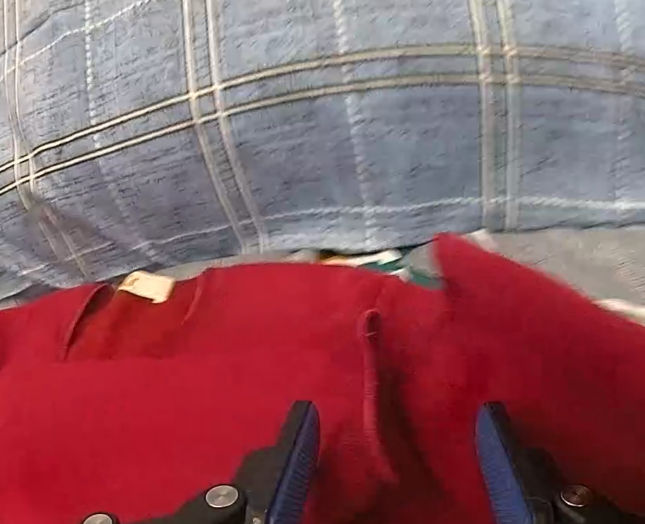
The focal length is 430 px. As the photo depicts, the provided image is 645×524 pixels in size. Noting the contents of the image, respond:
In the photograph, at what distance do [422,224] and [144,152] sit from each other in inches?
6.83

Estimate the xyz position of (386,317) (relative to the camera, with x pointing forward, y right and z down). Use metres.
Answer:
(0.174, 0.026, 0.022)

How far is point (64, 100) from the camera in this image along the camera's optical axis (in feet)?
0.771

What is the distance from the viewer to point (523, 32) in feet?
0.627

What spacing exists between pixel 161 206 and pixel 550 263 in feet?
0.753

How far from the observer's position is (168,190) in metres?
0.255

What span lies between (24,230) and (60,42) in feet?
0.450

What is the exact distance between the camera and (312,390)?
0.152 meters

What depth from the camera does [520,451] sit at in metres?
0.081

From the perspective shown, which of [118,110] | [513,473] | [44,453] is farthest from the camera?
[118,110]

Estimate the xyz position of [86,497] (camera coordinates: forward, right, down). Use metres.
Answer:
(0.123, -0.089, 0.080)

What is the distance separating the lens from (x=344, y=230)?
0.260m

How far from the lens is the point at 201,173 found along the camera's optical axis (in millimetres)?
248

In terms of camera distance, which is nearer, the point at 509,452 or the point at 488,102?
the point at 509,452

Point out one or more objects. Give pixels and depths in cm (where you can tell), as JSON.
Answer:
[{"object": "blue plaid pillow", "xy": [388, 50], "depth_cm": 20.8}, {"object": "red garment", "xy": [163, 423]}, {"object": "white tag", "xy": [146, 286], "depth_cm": 24.9}]

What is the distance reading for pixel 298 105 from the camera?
0.737 ft

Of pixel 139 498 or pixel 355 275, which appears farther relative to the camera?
pixel 355 275

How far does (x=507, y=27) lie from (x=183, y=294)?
0.761 ft
